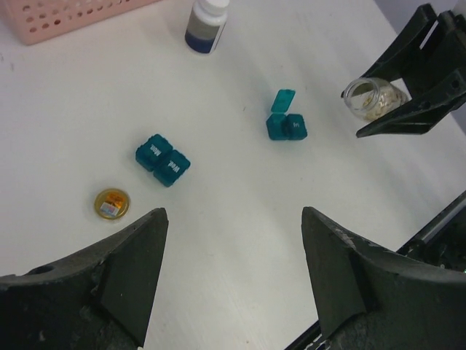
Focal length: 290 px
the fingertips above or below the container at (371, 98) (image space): Below
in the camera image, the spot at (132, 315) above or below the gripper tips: Below
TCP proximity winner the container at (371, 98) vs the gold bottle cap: The gold bottle cap
